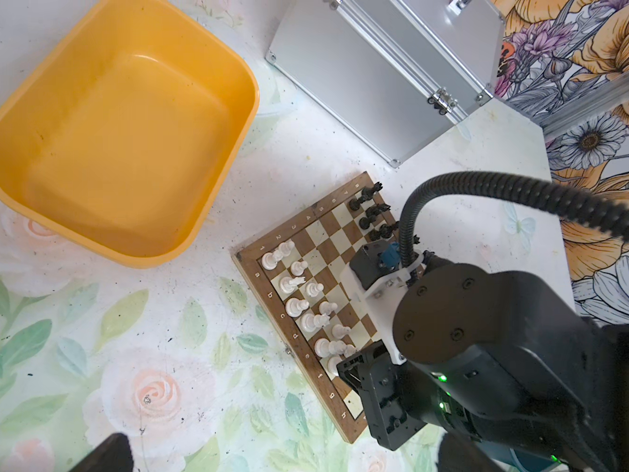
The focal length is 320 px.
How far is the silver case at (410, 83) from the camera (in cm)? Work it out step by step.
Real span ≈ 24.9 cm
Edge pixels: (295, 83), (494, 83)
Span in the image = 494 - 295 = 199 px
Distance from the camera = focal length × real span / span in the image = 320 × 24.9 / 199 = 40.0 cm
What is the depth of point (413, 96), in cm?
40.3
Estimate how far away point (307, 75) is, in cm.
43.7
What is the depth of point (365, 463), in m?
0.375
